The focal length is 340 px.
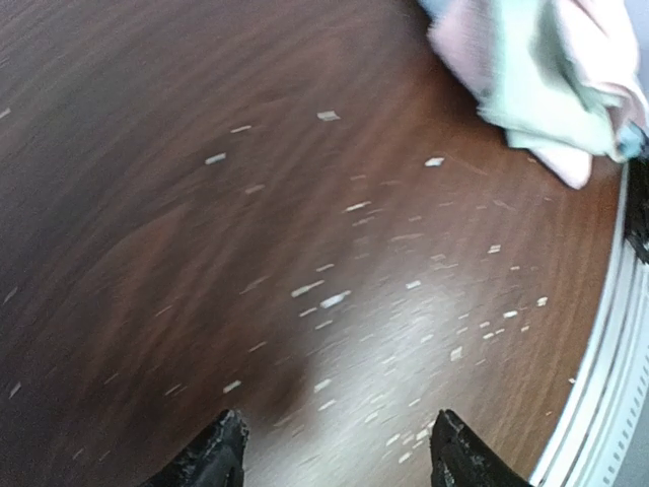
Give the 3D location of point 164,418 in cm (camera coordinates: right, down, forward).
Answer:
(-7.5, 7.4, 12.8)

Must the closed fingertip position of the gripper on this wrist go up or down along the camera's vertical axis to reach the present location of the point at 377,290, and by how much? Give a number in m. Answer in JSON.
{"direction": "up", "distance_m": 0.035}

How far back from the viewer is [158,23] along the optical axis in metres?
0.165

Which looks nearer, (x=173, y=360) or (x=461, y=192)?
(x=173, y=360)

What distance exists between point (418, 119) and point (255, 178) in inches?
4.24

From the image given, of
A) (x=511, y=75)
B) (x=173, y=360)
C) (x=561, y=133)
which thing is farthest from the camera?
(x=561, y=133)

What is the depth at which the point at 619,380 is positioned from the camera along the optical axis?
207 mm

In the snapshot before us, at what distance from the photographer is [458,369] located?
0.557 feet

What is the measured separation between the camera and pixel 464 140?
0.667 ft

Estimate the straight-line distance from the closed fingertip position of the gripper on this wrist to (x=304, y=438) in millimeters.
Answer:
62

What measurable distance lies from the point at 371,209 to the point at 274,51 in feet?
0.375

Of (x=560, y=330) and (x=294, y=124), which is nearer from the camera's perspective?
(x=294, y=124)

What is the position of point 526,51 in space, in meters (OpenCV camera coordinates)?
(0.113, -0.118, 0.154)

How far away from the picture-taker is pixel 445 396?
0.541 feet

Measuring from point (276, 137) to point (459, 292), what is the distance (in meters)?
0.129

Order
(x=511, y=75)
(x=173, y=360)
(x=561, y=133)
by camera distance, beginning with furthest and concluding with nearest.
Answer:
(x=561, y=133)
(x=511, y=75)
(x=173, y=360)

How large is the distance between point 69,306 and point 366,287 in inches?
5.72

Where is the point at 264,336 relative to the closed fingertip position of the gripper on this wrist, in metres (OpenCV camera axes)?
(-0.032, -0.016, 0.055)

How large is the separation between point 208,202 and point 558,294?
0.227 m

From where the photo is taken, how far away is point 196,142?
15.7 centimetres

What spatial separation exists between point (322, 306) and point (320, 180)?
63 millimetres

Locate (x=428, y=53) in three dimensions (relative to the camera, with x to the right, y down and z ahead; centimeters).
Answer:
(7.0, -14.6, 21.4)

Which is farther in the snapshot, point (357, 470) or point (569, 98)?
point (569, 98)

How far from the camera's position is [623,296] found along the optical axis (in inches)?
8.91

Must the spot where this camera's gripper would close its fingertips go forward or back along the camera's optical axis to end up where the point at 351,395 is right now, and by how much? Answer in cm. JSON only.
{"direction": "forward", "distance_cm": 6.0}

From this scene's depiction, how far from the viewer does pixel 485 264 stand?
7.39 inches

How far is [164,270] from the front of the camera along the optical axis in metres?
0.142
